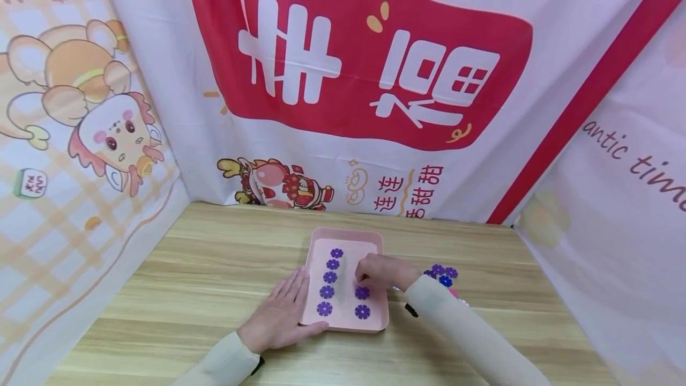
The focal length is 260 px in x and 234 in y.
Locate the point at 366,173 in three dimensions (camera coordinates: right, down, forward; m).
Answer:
(0.050, -0.060, 0.717)

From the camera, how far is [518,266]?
70.6 centimetres

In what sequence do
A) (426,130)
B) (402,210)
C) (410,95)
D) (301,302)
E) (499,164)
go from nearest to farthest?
(301,302), (410,95), (426,130), (499,164), (402,210)

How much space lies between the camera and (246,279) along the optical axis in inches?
23.85

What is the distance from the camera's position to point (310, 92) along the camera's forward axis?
1.817 ft

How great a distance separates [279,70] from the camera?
0.513m

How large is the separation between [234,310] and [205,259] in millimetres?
172

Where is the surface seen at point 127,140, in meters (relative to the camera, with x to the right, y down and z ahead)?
(-0.426, -0.111, 0.496)

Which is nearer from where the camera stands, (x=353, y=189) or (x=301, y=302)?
(x=301, y=302)

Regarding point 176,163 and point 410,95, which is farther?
point 176,163

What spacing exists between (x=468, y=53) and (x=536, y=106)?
0.701 feet

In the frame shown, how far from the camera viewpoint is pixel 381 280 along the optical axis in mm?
495

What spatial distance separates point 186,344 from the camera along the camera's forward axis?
1.595 ft

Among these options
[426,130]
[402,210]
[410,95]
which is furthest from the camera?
[402,210]

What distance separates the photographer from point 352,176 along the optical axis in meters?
0.717

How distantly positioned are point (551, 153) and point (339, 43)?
0.591 metres

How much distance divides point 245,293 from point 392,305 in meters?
0.329

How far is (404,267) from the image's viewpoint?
482 millimetres

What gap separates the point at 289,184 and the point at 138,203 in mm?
344

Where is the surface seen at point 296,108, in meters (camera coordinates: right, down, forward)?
(-0.118, -0.210, 0.581)

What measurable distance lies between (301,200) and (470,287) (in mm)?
528

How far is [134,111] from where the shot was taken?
1.692 feet

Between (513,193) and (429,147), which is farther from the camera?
(513,193)
